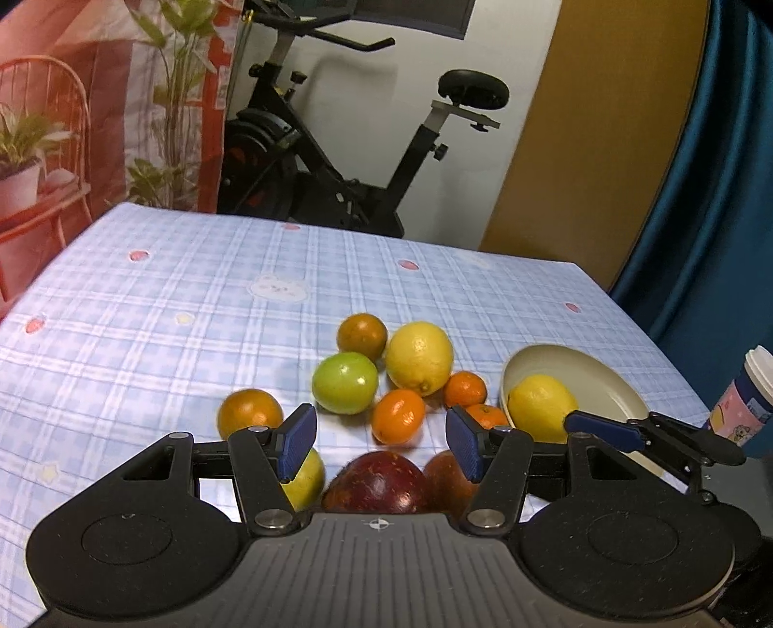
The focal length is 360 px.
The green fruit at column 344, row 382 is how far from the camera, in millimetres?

234 mm

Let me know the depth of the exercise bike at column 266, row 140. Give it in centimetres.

99.1 cm

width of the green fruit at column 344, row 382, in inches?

1.8 in

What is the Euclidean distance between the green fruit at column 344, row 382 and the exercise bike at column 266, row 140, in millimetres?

1027 mm

